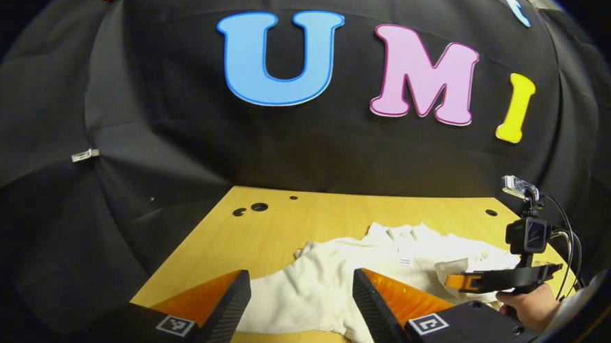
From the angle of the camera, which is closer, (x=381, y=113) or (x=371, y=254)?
(x=371, y=254)

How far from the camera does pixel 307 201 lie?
71.8 centimetres

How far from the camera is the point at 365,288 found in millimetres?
116

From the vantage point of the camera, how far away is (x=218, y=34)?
473 mm

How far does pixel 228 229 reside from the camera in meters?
0.54

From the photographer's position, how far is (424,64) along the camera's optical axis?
0.50m

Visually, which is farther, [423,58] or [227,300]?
[423,58]

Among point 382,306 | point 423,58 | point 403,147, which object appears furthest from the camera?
point 403,147

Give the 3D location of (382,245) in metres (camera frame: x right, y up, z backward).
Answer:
(0.181, -0.195, -0.469)

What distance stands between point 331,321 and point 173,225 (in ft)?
2.33

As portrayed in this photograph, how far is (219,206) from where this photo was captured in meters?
0.65

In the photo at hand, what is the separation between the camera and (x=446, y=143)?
618mm

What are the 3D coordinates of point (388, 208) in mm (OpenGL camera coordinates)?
(270, -134, -673)

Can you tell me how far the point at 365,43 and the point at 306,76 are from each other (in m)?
0.20

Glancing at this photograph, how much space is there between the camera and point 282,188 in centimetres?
77.9

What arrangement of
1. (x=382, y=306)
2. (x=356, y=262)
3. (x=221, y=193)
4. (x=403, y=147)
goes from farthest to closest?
1. (x=221, y=193)
2. (x=403, y=147)
3. (x=356, y=262)
4. (x=382, y=306)

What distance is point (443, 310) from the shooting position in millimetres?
68

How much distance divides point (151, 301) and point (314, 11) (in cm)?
84.5

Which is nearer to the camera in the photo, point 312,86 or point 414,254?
point 414,254

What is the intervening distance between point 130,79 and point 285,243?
75.1 centimetres

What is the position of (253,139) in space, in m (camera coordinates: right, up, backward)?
(-0.159, 0.113, -0.658)

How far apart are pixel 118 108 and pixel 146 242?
56.5 centimetres

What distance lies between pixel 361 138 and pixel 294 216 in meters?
0.33
